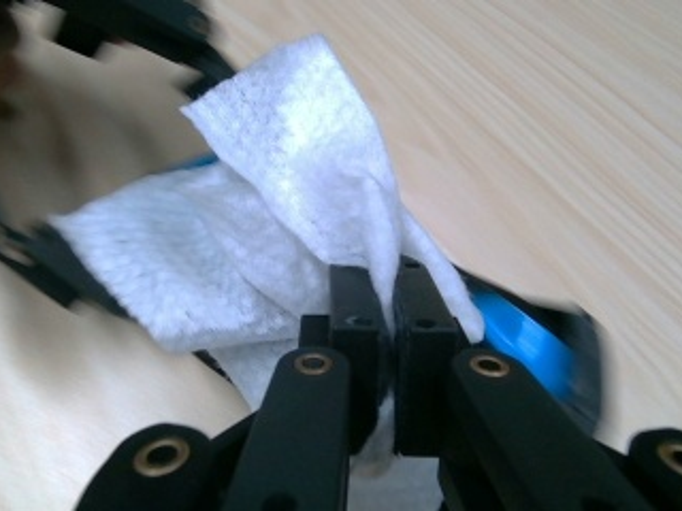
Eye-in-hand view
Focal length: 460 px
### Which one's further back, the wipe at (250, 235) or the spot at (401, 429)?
The wipe at (250, 235)

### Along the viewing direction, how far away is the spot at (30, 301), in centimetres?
14.6 centimetres

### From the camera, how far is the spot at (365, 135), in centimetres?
10.2 centimetres

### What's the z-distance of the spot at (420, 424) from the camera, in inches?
2.9 inches

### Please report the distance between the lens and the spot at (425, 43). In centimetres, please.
25.0 centimetres

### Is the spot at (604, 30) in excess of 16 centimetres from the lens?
Yes

